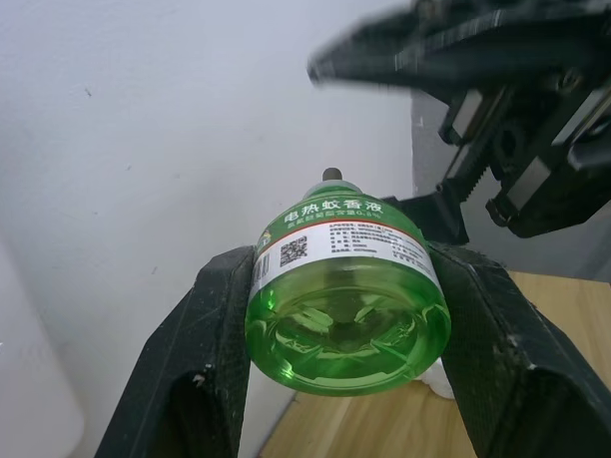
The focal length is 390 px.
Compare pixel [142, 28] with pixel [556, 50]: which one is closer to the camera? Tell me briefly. Should be pixel [556, 50].
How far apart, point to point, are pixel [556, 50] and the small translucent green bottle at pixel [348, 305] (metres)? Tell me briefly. roughly 0.07 m
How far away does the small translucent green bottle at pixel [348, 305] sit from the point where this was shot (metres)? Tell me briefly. The small translucent green bottle at pixel [348, 305] sits about 0.07 m away.
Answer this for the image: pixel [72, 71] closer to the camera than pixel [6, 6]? no
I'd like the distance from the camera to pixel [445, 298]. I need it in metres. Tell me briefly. It's about 0.08 m away.
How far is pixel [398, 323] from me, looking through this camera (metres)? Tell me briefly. Depth: 0.08 m.
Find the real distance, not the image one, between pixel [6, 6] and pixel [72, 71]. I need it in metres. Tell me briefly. They're about 0.03 m apart.
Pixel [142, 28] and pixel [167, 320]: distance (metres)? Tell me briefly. Around 0.20 m.
